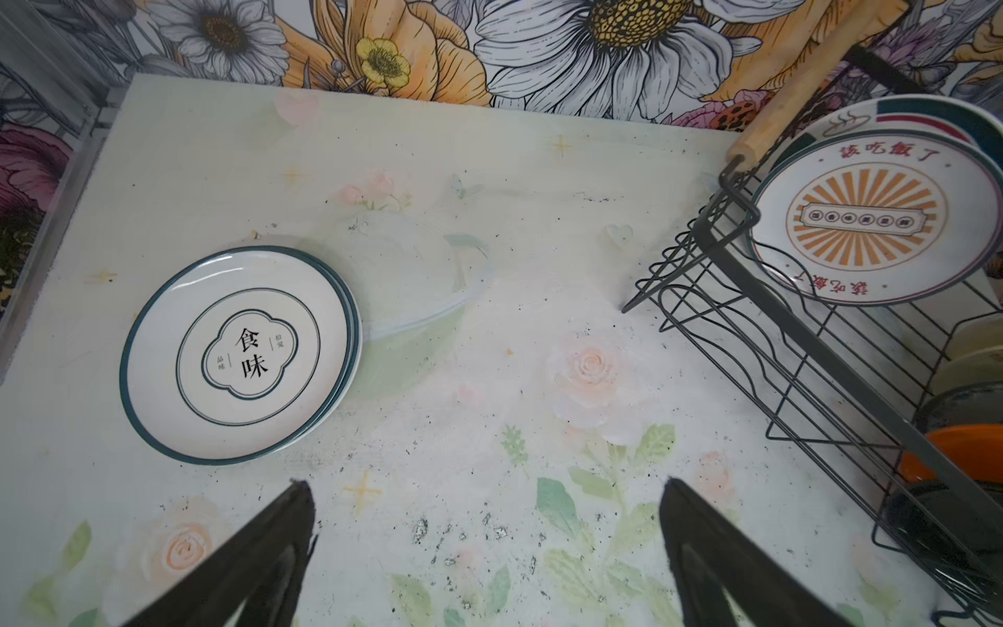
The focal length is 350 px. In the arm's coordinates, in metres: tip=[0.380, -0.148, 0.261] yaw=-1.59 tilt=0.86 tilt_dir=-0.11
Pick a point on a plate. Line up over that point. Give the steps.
Plate: at (245, 338)
Spot straight below the gripper: (455, 471)
Offset right in the image ≈ -0.195 m
Offset up in the image ≈ 0.107 m
Image right, in the arm's axes = (cos(yaw), sin(yaw)) = (cos(-1.59), sin(-1.59)) = (-0.019, -1.000)
Image up, in the arm's axes = (-sin(yaw), cos(yaw)) = (1.000, -0.019)
Move = offset right × image right + offset up × image up = -0.195 × (-0.019, -1.000) + 0.107 × (1.000, -0.019) = (0.111, 0.193) m
Target = tip + move = (0.380, -0.148) + (0.111, 0.193) = (0.491, 0.045) m
Distance to move = √(0.111² + 0.193²) = 0.223 m
Lined up before moving (within 0.02 m)? 0.223 ≥ 0.02, so no
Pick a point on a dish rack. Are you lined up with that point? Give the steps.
Dish rack: at (834, 369)
Spot straight below the gripper: (455, 471)
Offset right in the image ≈ 0.243 m
Offset up in the image ≈ 0.061 m
Image right, in the arm's axes = (cos(yaw), sin(yaw)) = (cos(-1.59), sin(-1.59)) = (-0.019, -1.000)
Image up, in the arm's axes = (-sin(yaw), cos(yaw)) = (1.000, -0.019)
Move = offset right × image right + offset up × image up = 0.243 × (-0.019, -1.000) + 0.061 × (1.000, -0.019) = (0.056, -0.244) m
Target = tip + move = (0.380, -0.148) + (0.056, -0.244) = (0.436, -0.392) m
Distance to move = √(0.056² + (-0.244)²) = 0.250 m
Lined up (within 0.02 m)? 0.250 ≥ 0.02, so no
